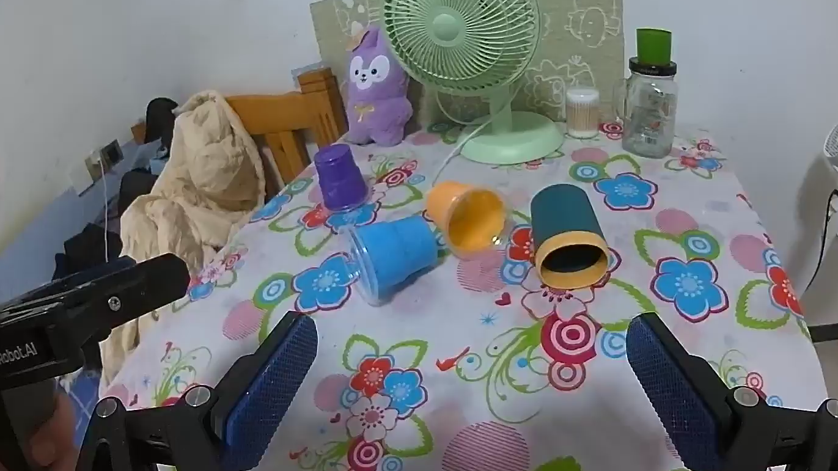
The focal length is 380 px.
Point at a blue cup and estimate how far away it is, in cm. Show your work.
Pixel: (387, 252)
Endpoints: (387, 221), (400, 286)
Span in the image = √((400 - 387)² + (286 - 221)²) = 66 px
Real span ≈ 6.1 cm
Depth = focal length · real span / span in the image = 380 · 6.1 / 66 = 35.1 cm
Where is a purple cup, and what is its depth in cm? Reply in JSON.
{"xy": [343, 183], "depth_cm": 48.1}
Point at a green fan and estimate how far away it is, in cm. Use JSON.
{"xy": [461, 20], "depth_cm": 41.0}
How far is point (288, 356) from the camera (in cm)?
9.0
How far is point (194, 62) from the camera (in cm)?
77.6
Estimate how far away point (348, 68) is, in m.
0.654
